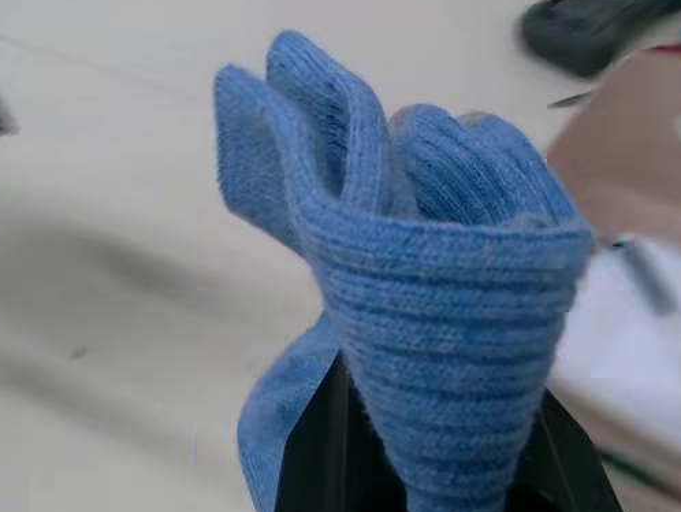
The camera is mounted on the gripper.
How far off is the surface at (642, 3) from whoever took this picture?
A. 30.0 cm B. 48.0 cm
B
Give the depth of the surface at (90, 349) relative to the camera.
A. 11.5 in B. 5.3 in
A
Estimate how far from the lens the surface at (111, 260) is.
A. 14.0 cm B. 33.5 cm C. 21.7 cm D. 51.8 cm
B
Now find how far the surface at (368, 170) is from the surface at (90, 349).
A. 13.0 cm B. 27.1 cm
B
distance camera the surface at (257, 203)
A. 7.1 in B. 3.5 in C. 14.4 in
B
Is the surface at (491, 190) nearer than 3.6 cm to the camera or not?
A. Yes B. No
B
